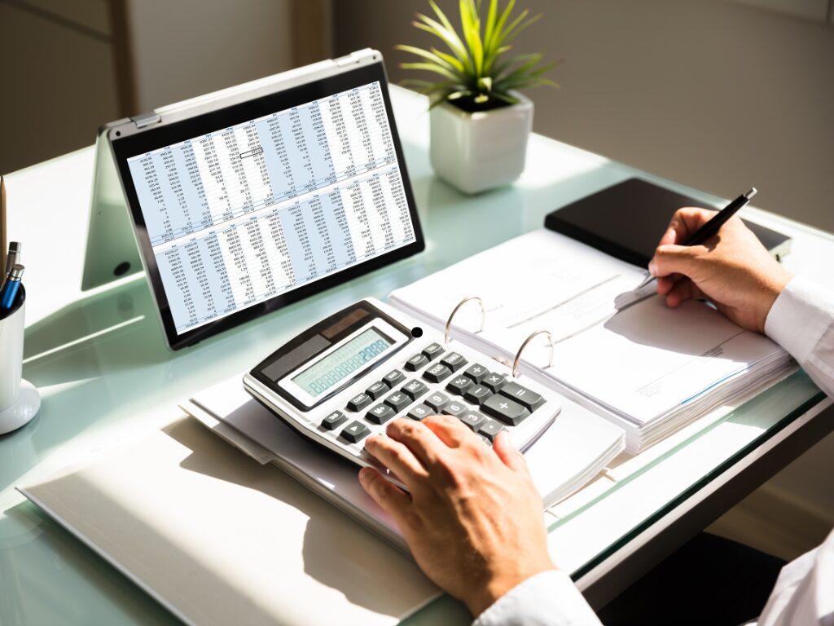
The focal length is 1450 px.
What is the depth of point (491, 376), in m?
0.975
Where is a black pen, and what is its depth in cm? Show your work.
Position in the image: (711, 227)
Edges: (634, 290), (756, 189)
Apparent size = √((756 - 634)² + (290 - 189)²) = 158 px
Physical size ≈ 12.3 cm
Distance from the camera = focal length × physical size / apparent size = 1450 × 12.3 / 158 = 112.9 cm
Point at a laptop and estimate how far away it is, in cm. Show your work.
Position in the image: (255, 195)
Edges: (85, 272), (397, 139)
Apparent size = √((397 - 85)² + (272 - 139)²) = 339 px
Physical size ≈ 25.8 cm
Distance from the camera = focal length × physical size / apparent size = 1450 × 25.8 / 339 = 110.4 cm
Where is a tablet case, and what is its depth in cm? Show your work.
Position in the image: (636, 220)
Edges: (548, 215), (790, 239)
Apparent size = √((790 - 548)² + (239 - 215)²) = 243 px
Physical size ≈ 20.5 cm
Distance from the camera = focal length × physical size / apparent size = 1450 × 20.5 / 243 = 122.3 cm
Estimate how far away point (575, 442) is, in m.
0.955
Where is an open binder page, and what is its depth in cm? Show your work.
Position in the image: (597, 337)
Edges: (397, 289), (767, 383)
Apparent size = √((767 - 397)² + (383 - 289)²) = 382 px
Physical size ≈ 28.5 cm
Distance from the camera = focal length × physical size / apparent size = 1450 × 28.5 / 382 = 108.2 cm
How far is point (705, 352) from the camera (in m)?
1.065
